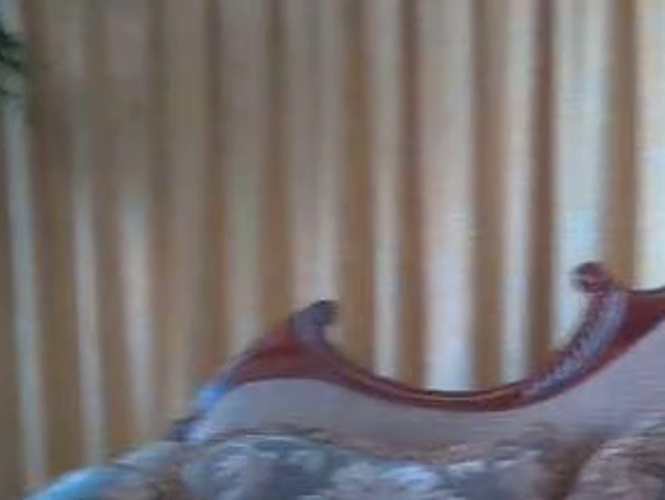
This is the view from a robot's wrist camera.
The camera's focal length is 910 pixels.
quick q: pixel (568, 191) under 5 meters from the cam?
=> Yes
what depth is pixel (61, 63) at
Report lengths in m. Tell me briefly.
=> Somewhere near 2.71 meters.
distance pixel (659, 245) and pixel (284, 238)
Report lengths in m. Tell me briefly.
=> Approximately 0.99 meters.
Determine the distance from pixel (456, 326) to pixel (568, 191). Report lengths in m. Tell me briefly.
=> approx 0.45 meters
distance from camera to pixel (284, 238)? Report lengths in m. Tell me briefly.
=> 2.53 meters.
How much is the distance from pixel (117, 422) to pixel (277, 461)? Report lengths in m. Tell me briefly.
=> Roughly 1.15 meters.
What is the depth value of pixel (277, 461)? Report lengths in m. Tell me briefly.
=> Roughly 1.66 meters from the viewpoint.
